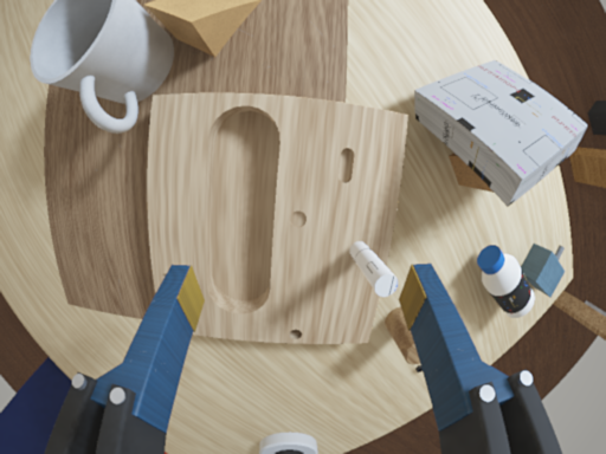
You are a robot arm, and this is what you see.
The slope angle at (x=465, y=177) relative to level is 90°.
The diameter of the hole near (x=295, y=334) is 0.012 m.
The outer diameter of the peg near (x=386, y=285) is 0.015 m.
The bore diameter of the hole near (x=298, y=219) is 0.013 m.
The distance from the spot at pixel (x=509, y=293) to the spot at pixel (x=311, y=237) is 0.226 m.
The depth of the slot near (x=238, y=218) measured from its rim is 0.023 m.
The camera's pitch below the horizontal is 75°.
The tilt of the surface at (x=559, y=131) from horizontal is 49°.
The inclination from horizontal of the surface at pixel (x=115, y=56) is 90°.
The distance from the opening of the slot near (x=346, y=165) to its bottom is 0.006 m.
